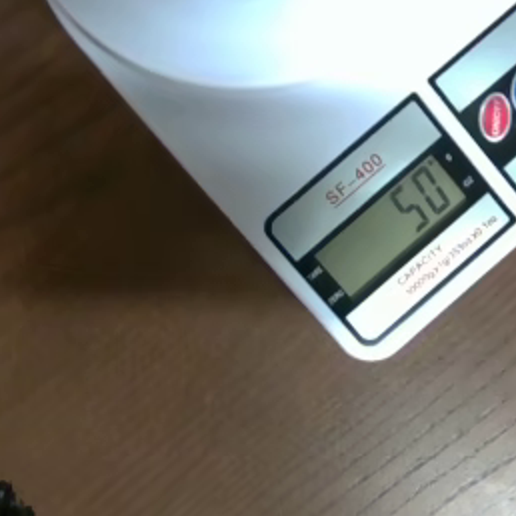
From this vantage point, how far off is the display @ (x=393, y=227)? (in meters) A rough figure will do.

0.22 m, roughly.

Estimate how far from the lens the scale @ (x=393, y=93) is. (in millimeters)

It's about 214 mm away.

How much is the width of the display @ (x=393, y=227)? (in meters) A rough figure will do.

Around 0.02 m across.

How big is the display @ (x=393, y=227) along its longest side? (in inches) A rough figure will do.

About 2 in.

